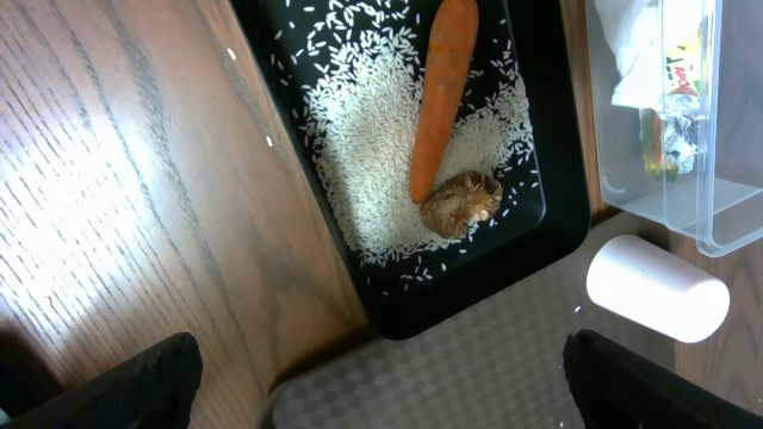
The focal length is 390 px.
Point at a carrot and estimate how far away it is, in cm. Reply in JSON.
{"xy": [457, 19], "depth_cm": 23.4}
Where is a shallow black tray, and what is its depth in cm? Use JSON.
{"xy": [533, 237], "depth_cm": 32.9}
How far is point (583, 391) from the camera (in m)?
0.09
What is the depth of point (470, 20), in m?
0.24
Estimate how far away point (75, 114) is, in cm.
21.2
